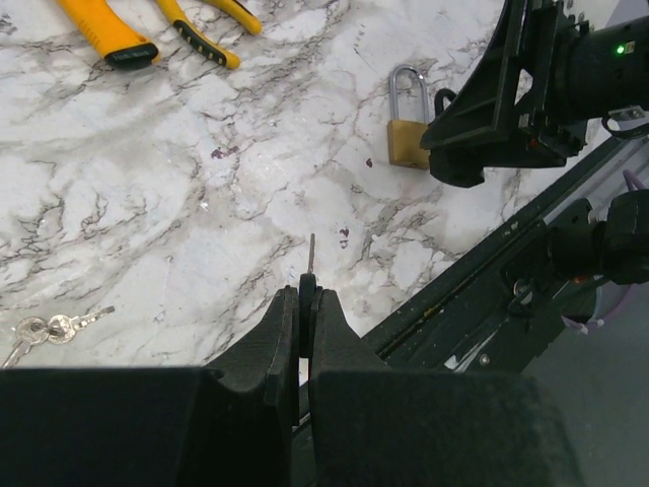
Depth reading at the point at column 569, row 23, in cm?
26.7 centimetres

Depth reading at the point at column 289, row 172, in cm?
36.5 centimetres

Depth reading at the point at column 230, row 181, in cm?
34.1 centimetres

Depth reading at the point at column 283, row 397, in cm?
7.3 centimetres

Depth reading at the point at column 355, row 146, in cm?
39.9 centimetres

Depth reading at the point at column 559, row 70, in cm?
26.1 centimetres

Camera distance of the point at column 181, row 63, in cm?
33.5 centimetres

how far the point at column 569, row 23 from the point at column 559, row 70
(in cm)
3.7 centimetres

